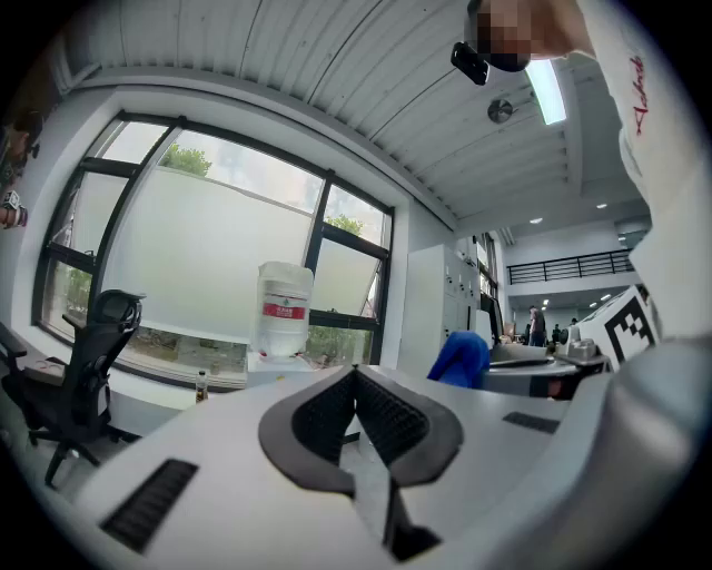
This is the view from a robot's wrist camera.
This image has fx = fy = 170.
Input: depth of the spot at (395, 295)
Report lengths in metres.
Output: ~1.74 m
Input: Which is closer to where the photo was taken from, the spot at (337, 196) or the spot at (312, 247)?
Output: the spot at (312, 247)
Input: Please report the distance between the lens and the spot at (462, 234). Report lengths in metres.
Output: ~2.48 m
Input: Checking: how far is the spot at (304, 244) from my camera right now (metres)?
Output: ~1.47 m
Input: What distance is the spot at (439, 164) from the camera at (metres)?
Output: ~1.61 m
